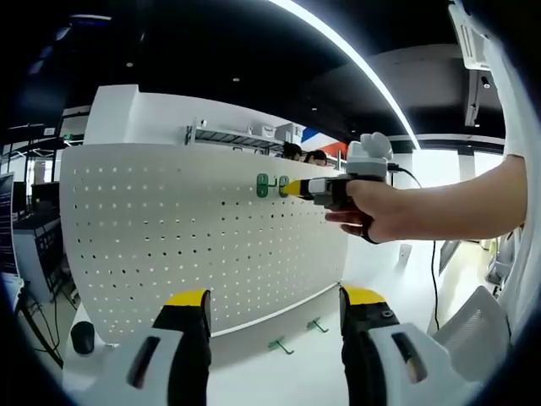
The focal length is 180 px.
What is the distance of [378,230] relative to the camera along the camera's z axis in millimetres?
208

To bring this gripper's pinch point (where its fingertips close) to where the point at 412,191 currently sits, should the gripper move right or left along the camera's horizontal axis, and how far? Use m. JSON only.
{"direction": "right", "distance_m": 0.171}

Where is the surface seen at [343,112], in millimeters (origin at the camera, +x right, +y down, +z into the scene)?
(1480, -1999, 3187)

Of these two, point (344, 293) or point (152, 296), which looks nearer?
point (344, 293)

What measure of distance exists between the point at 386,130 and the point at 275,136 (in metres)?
3.196

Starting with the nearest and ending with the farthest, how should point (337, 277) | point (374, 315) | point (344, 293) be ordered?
point (374, 315)
point (344, 293)
point (337, 277)

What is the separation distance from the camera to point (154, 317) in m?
0.220

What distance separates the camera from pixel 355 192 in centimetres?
22.7

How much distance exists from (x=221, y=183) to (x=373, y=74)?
239.1 cm

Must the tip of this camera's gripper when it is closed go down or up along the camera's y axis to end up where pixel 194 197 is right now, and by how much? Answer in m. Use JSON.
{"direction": "up", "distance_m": 0.065}

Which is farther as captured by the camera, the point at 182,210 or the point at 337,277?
the point at 337,277

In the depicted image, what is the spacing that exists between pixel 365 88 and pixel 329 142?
2.076 m

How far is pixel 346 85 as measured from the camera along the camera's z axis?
229.4 cm

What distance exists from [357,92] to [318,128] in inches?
57.78

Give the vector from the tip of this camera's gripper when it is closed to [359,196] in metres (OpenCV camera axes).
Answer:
(0.118, -0.064, 0.096)

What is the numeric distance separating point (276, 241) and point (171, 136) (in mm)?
2647

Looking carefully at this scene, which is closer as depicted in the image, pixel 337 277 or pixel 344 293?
pixel 344 293

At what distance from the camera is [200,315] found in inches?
2.91

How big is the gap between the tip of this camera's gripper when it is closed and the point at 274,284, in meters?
0.283

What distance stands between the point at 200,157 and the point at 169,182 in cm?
6.2

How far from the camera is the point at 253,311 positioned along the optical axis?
0.351 metres

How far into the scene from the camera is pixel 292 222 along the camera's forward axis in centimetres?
38.7

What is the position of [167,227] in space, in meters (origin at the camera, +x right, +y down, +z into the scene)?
(-0.160, 0.032, 0.236)

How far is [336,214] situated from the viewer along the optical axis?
0.987 feet

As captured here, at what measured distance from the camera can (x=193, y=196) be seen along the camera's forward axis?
0.841 ft

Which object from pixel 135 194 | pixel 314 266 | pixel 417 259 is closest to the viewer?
pixel 135 194

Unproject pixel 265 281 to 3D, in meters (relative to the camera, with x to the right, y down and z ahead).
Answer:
(-0.018, 0.159, 0.361)
